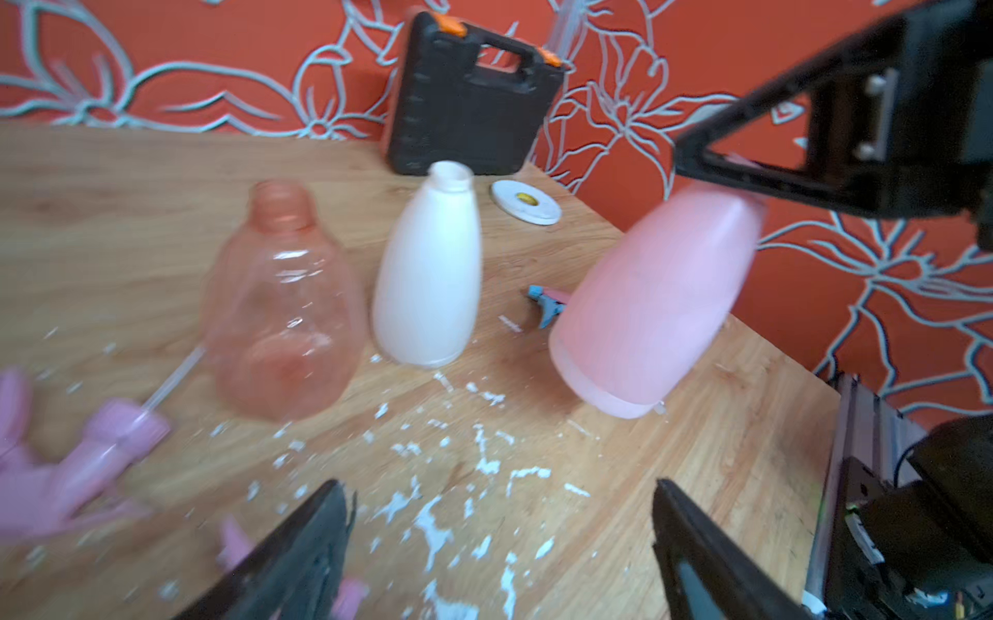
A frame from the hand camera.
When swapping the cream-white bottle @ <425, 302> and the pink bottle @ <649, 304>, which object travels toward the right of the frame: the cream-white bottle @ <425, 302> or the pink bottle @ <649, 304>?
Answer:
The cream-white bottle.
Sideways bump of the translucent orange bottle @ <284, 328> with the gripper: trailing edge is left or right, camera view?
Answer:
Right.
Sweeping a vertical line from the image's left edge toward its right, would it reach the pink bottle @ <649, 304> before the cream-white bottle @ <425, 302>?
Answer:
No.
